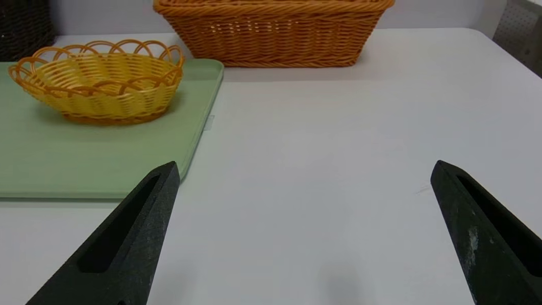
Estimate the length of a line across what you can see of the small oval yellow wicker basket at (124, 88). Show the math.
Physical size ≈ 15.6 cm
Edges: (16, 81), (179, 81)
Size in pixels = 179 − 16 = 163 px
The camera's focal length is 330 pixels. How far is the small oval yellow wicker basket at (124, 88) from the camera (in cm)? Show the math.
Distance = focal length × physical size ÷ size in pixels = 330 × 15.6 ÷ 163 = 31.6 cm
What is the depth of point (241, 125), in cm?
34.6
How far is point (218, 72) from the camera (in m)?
0.438
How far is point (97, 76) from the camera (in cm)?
39.1
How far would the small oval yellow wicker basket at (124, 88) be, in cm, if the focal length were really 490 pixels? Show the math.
Distance = focal length × physical size ÷ size in pixels = 490 × 15.6 ÷ 163 = 46.9 cm
